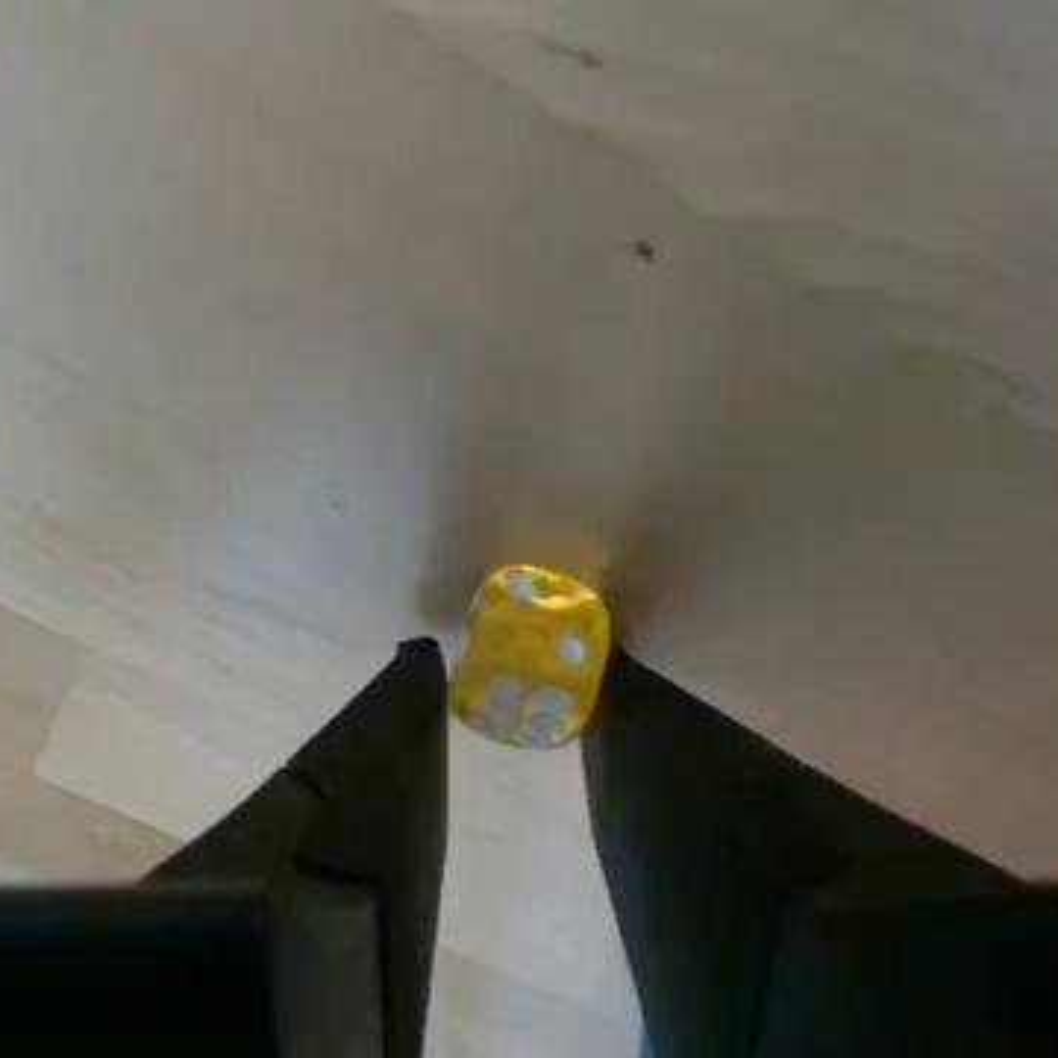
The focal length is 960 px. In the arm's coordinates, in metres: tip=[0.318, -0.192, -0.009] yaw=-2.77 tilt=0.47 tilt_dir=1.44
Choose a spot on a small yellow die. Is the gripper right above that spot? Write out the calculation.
Small yellow die: at (527, 677)
Going straight down, the gripper lands at: (526, 690)
Gap right in the image ≈ 0.000 m
Gap up in the image ≈ 0.012 m
Image right, in the arm's axes = (cos(yaw), sin(yaw)) = (cos(-2.77), sin(-2.77)) = (-0.932, -0.363)
Image up, in the arm's axes = (-sin(yaw), cos(yaw)) = (0.363, -0.932)
Move = gap right · image right + gap up · image up = 0.000 · (-0.932, -0.363) + 0.012 · (0.363, -0.932) = (0.004, -0.011) m
Goal = tip + move = (0.318, -0.192) + (0.004, -0.011) = (0.322, -0.203) m
Length of the move = √(0.004² + (-0.011)²) = 0.012 m
Lined up (within 0.02 m)? 0.012 < 0.02, so yes
